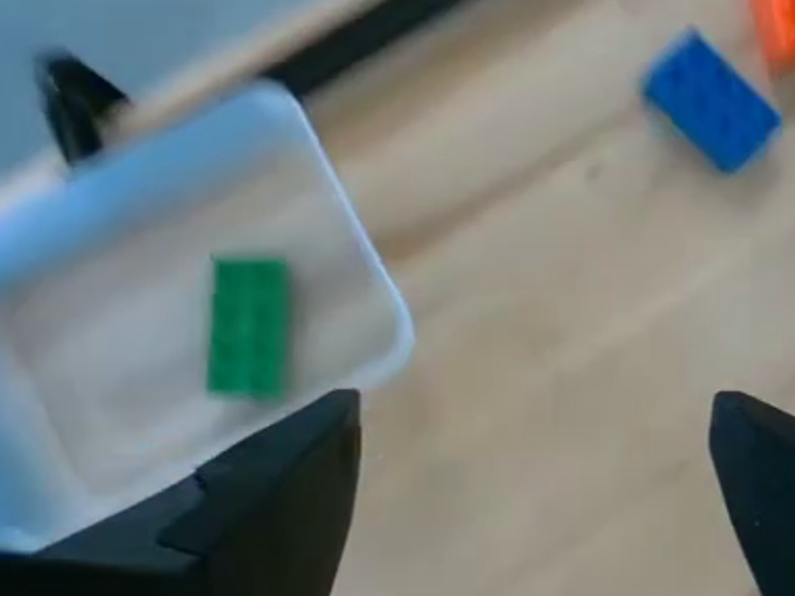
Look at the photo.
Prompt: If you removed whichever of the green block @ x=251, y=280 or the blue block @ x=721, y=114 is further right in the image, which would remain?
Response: the green block

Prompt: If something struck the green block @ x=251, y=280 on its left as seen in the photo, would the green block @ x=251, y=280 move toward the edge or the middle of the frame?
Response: the middle

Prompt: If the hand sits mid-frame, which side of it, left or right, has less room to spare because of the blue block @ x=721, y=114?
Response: right

